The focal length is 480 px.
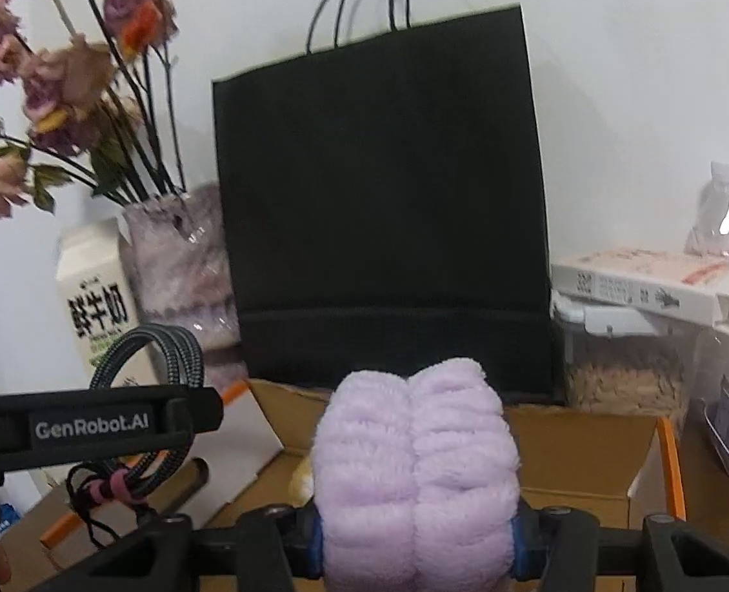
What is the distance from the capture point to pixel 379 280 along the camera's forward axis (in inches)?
13.49

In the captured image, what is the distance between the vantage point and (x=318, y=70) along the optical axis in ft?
1.054

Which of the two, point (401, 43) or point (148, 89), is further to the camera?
point (148, 89)

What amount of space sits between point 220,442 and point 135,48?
29.0cm

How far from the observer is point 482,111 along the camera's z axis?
27.5 centimetres

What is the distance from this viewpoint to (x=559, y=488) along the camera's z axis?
289mm

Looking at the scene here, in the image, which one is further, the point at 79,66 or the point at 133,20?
the point at 79,66

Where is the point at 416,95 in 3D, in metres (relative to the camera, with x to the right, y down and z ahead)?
(0.030, -0.133, 0.294)

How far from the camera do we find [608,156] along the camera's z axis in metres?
0.355

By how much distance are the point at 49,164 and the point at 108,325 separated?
6.81 inches

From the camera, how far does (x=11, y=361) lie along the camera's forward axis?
2.735 feet

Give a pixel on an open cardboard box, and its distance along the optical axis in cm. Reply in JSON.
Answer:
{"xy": [579, 458], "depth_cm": 27.6}

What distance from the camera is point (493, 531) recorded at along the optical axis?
0.089m

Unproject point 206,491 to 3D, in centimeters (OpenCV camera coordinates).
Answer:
(-12.5, 14.3, 33.1)

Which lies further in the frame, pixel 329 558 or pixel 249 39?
pixel 249 39

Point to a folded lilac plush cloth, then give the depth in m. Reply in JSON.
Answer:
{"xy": [417, 477], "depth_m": 0.097}

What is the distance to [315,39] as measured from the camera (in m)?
0.418

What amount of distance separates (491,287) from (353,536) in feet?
0.788

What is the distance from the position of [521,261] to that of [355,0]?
0.301 m
